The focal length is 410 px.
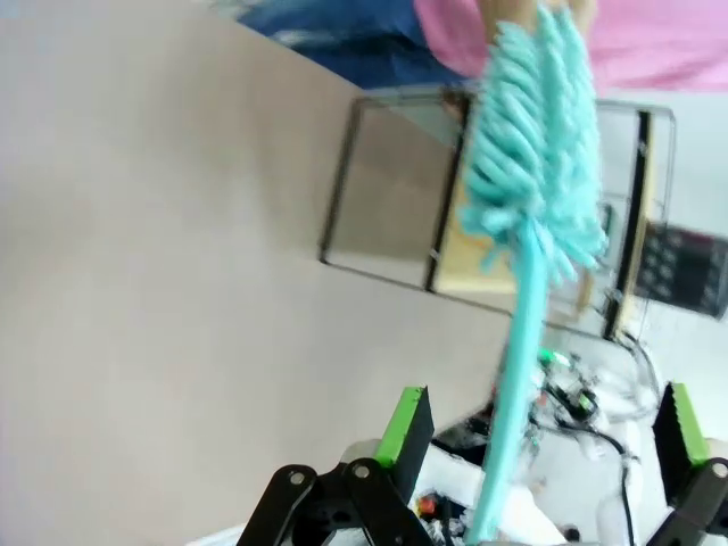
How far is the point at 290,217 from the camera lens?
54.6 cm

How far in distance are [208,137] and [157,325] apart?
0.656 feet

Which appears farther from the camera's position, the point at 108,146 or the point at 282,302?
the point at 282,302

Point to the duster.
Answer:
[535, 193]

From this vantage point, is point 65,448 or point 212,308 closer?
point 65,448

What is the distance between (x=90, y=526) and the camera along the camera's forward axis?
0.30 metres

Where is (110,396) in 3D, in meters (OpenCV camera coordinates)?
(-0.250, 0.098, 0.330)

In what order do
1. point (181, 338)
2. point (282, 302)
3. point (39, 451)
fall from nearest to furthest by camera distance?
point (39, 451) < point (181, 338) < point (282, 302)

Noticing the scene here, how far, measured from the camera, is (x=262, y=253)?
508mm

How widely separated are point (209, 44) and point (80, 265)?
0.25 metres

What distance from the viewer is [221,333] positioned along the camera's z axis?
0.47 metres

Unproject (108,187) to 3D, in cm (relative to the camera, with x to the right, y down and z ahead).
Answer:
(-22.4, -9.1, 29.1)

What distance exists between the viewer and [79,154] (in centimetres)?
25.5

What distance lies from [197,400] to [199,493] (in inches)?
5.51

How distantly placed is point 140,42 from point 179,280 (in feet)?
0.78

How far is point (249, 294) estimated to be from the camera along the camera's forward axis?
504 millimetres

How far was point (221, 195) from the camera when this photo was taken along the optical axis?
419 mm

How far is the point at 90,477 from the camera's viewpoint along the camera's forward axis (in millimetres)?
309
